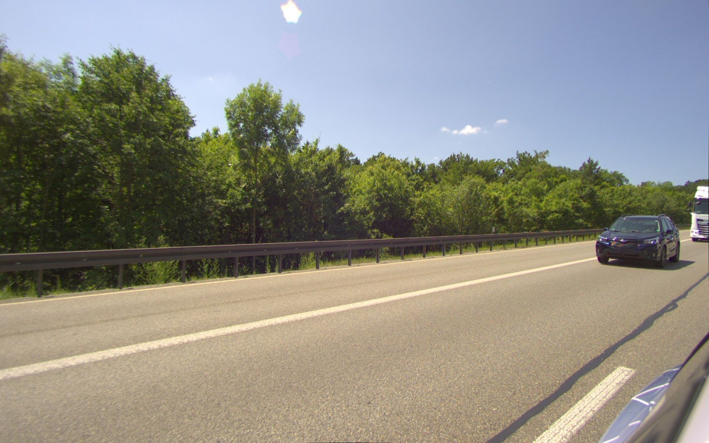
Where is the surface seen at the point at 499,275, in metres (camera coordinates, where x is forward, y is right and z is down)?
(9.57, 3.91, 1.47)

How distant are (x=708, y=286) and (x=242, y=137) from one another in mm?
16664

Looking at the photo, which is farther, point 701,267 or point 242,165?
point 242,165

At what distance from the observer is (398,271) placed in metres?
10.2

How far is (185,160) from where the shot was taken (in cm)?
1493

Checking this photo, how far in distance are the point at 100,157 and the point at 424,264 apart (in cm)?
1331

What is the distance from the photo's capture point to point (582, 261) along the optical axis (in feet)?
42.2

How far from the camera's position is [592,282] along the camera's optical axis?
8.70 m

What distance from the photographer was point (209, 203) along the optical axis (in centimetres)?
1617

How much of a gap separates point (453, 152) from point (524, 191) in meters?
28.7

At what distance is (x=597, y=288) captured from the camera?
793cm

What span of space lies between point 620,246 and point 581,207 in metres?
30.7

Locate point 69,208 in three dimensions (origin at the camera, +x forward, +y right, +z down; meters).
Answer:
(15.59, -11.89, -0.37)

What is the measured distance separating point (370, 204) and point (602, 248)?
1104cm

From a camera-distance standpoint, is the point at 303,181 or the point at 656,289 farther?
the point at 303,181

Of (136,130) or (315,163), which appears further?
(315,163)

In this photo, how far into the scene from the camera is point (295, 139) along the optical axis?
18.8 meters

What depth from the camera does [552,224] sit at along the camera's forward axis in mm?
36826

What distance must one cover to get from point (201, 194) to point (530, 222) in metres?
31.7

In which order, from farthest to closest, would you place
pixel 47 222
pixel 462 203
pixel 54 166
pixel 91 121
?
pixel 462 203 → pixel 47 222 → pixel 54 166 → pixel 91 121

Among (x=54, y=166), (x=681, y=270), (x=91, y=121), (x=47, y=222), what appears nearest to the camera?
(x=681, y=270)

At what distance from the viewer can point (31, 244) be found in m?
13.6

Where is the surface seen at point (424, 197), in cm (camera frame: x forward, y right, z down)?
(2301, 468, -120)
